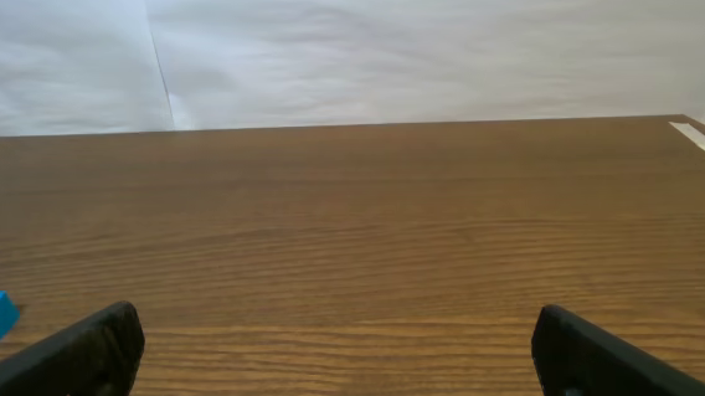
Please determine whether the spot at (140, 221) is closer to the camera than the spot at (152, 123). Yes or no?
Yes.
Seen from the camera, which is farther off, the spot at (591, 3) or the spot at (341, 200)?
The spot at (591, 3).
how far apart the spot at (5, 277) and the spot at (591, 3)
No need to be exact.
About 0.76 m.
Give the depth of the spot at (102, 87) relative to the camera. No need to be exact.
About 0.59 m.
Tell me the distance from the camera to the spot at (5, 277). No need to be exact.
About 0.36 m.
